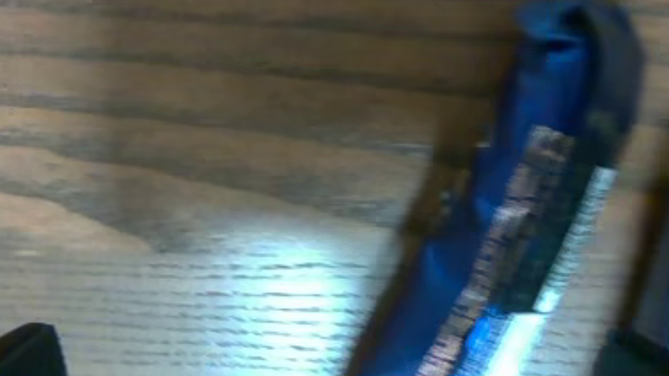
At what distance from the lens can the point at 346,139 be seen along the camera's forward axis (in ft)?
0.433

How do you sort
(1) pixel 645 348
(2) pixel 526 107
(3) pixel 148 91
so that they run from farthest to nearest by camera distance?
(3) pixel 148 91 > (2) pixel 526 107 > (1) pixel 645 348

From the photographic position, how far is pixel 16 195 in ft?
0.456

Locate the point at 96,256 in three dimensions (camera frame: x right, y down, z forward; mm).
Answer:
(-59, 17, 142)

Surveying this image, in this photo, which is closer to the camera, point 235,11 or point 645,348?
point 645,348

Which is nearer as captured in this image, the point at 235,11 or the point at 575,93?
the point at 575,93

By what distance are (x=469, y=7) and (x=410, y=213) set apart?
0.048 m

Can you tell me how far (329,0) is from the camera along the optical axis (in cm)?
12.5

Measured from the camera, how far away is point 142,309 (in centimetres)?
14.4

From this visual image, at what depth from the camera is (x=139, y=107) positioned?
133 mm

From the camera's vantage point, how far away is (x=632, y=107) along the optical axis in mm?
111

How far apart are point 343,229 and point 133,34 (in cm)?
6.6

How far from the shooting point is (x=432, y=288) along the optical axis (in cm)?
12.1

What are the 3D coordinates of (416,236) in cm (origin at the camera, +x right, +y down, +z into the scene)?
(1.9, 1.1, 13.6)

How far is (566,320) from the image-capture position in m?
0.140

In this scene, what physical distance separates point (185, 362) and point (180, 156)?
53 millimetres

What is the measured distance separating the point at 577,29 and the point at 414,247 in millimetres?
60

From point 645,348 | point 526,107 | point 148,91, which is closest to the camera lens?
point 645,348

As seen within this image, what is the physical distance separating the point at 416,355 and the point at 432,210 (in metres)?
0.033

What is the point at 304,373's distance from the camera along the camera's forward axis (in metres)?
0.146

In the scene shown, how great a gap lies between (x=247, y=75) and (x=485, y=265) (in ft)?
0.215

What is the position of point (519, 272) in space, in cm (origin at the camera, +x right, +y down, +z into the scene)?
(3.4, 1.5, 10.8)

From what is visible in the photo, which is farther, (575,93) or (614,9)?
(614,9)
